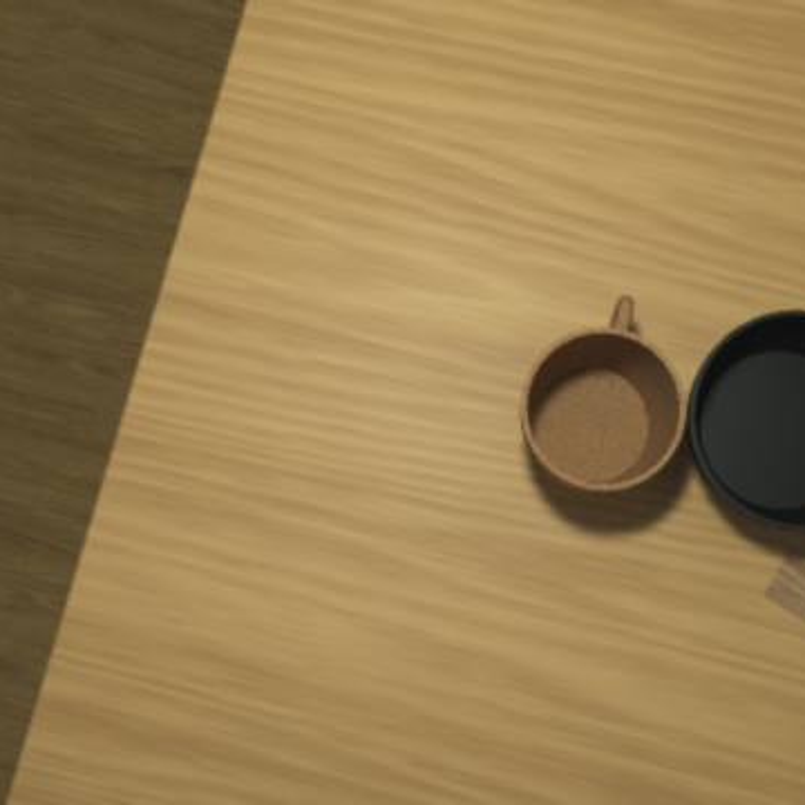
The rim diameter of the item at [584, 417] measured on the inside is 92 mm.
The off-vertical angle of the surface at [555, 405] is 90 degrees.
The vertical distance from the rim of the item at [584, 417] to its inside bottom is 77 mm.
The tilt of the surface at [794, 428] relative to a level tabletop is 0 degrees.
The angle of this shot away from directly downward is 9 degrees.
